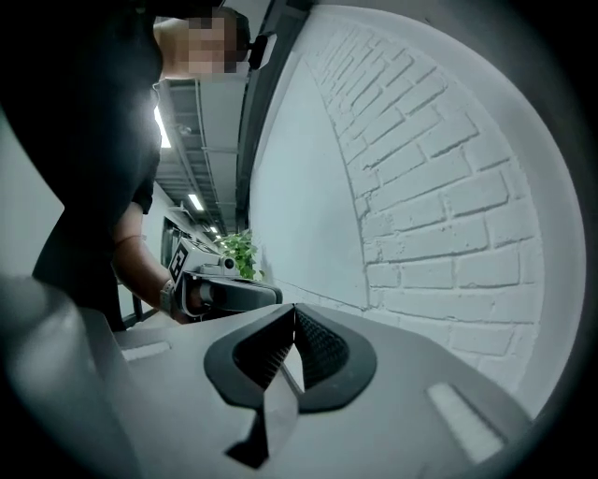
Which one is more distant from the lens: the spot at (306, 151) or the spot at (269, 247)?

The spot at (269, 247).

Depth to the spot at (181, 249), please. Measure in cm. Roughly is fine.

18 cm.

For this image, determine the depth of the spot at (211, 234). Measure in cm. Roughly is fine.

587 cm.

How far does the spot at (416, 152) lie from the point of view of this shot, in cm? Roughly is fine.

22 cm.

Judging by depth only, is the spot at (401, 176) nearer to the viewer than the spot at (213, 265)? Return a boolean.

False

